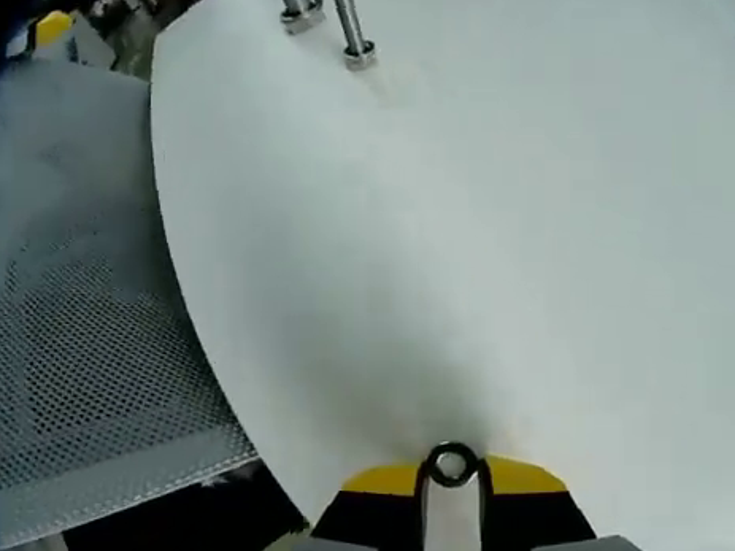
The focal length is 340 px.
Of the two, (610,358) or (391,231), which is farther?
(391,231)

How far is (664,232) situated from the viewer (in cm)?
11.3

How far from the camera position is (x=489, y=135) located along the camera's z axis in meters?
0.150

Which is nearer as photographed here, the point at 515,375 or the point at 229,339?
the point at 515,375

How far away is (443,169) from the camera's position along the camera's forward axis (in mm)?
151

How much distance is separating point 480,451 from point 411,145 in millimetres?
145

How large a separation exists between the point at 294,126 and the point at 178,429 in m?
0.173

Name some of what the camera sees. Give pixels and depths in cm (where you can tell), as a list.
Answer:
- small dark metal washer (453,466): 11.3 cm
- mesh chair (53,361)
- white table (577,218): 12.8 cm

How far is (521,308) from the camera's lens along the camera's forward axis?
0.407 feet

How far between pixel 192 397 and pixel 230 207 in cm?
10.5

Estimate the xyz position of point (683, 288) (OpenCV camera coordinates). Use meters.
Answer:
(0.143, 0.001, 0.104)

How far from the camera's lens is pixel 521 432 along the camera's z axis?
111mm

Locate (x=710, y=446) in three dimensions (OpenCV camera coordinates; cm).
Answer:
(15.6, 7.8, 7.7)

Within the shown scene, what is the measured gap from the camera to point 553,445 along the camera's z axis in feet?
0.345

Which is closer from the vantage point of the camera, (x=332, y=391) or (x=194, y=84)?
(x=332, y=391)

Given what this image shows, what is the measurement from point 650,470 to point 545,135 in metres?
0.171

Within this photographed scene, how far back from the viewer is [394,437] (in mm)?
124

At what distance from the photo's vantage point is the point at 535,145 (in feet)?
0.469
